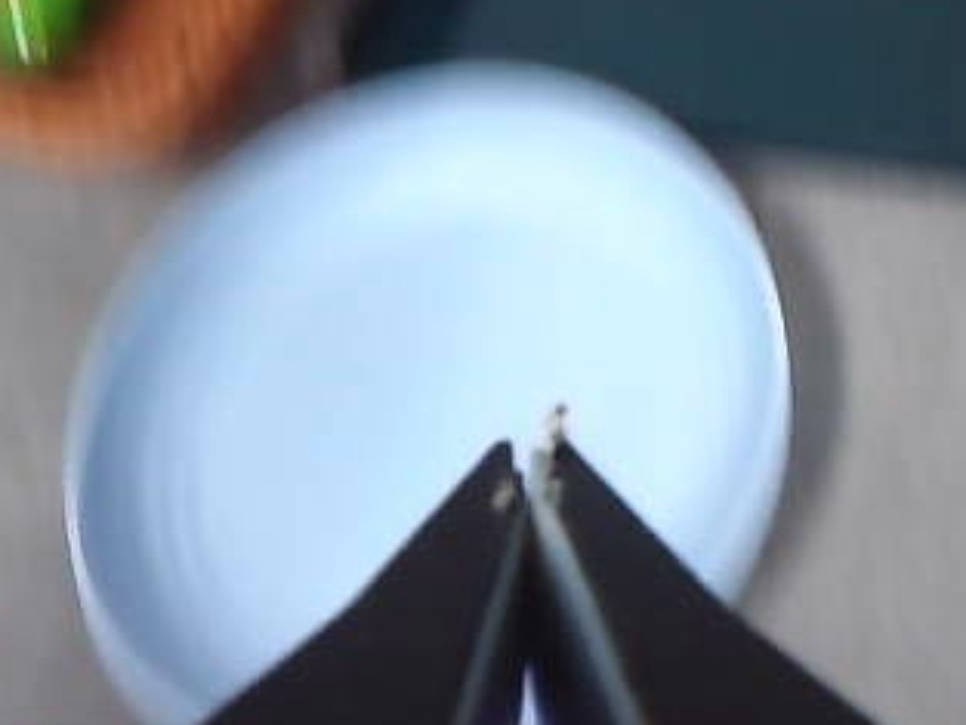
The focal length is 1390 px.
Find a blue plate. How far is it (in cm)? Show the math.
Pixel: (455, 251)
Edge pixels: (70, 457), (771, 282)
Apparent size = √((771 − 70)² + (457 − 282)²) = 723 px
Real size ≈ 19.8 cm
Depth = focal length × real size ÷ apparent size = 1390 × 19.8 ÷ 723 = 38.1 cm
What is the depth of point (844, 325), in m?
0.365
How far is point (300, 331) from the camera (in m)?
0.413
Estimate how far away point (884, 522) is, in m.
0.337
